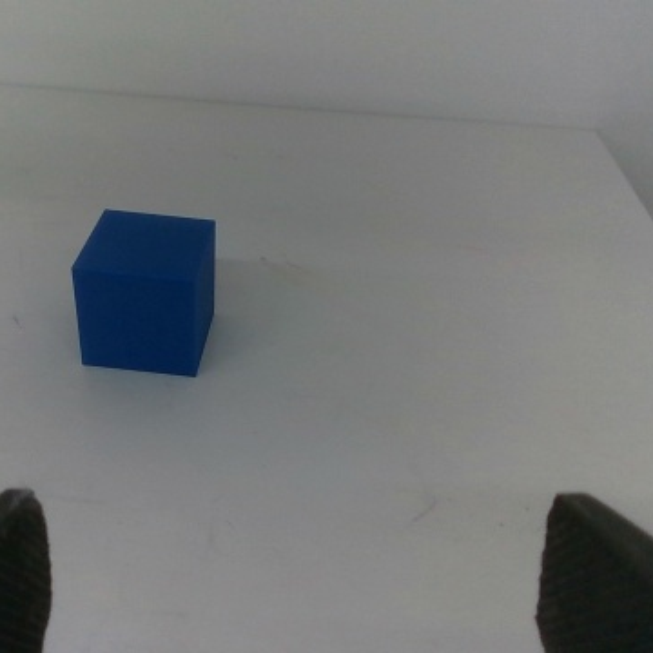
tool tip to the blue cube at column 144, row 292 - 233 mm
